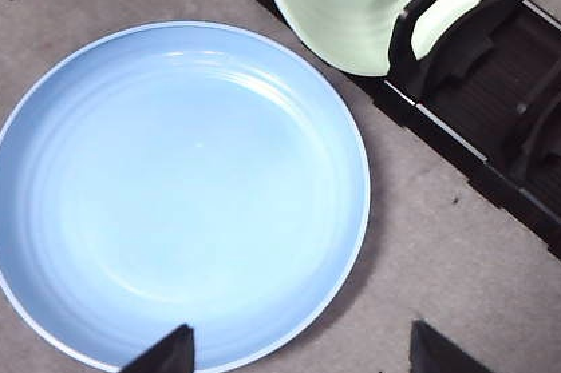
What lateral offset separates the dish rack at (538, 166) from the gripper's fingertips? 13 centimetres right
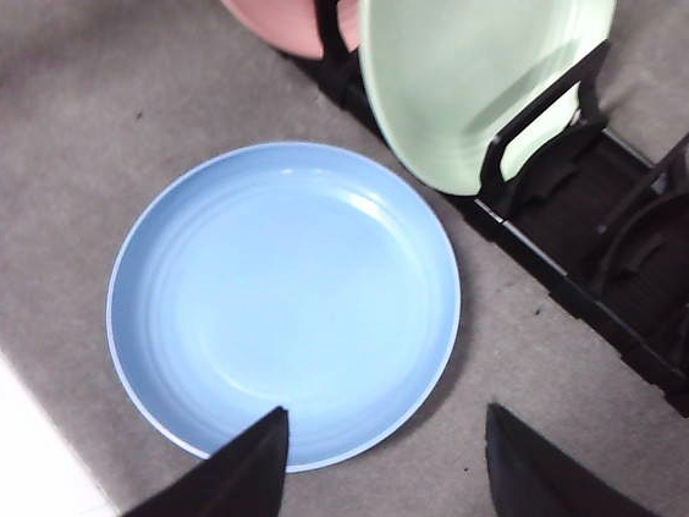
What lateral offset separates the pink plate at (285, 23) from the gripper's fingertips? 7 centimetres left
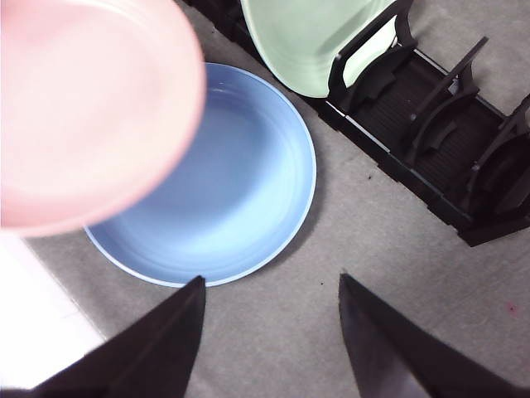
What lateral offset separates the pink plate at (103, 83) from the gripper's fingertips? 12 centimetres left
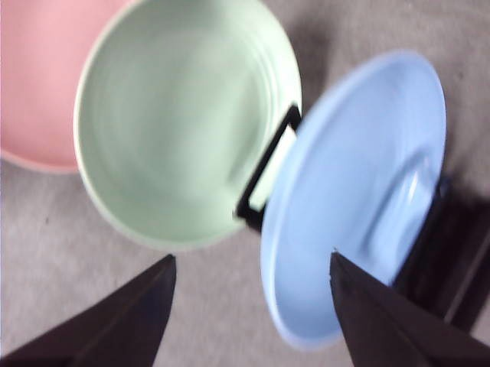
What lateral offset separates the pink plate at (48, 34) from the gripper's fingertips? 19 centimetres left
